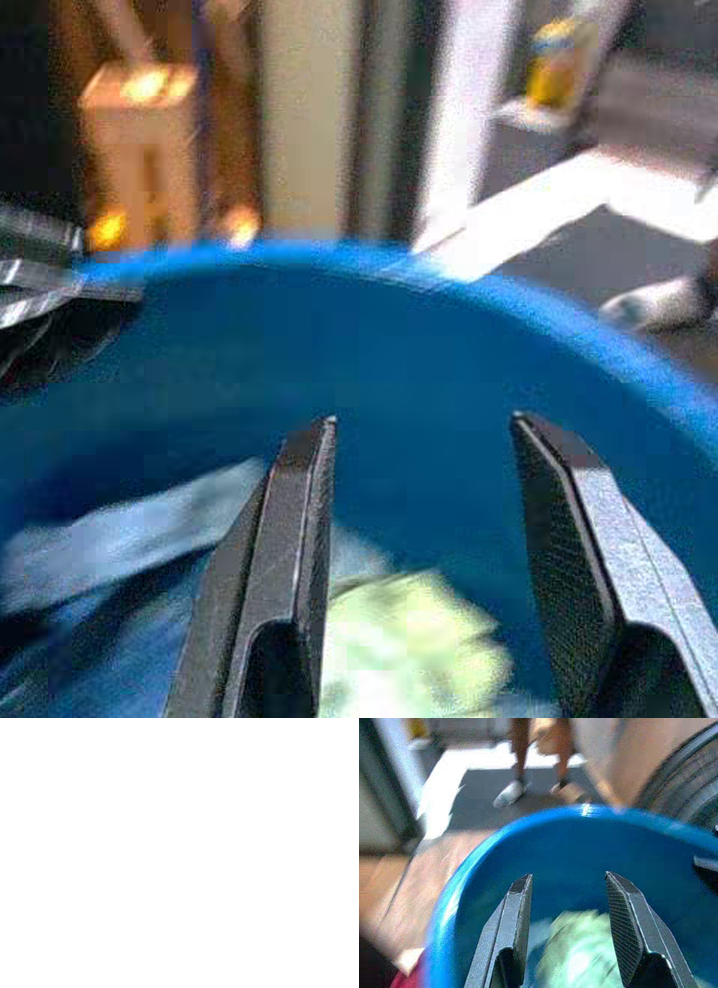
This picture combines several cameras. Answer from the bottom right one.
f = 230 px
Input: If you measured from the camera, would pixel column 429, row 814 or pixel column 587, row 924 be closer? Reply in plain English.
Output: Pixel column 587, row 924.
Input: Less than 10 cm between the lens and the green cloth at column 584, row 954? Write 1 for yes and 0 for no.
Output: 0
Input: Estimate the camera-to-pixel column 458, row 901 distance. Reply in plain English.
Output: Approximately 16.4 cm.
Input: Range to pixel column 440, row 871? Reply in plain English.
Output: It's 88.6 cm away.
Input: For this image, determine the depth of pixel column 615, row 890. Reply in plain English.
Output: Roughly 9.6 cm from the viewpoint.
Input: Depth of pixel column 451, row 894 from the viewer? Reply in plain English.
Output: 16.8 cm, roughly.
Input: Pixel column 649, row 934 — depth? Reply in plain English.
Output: I'd say 7.0 cm.
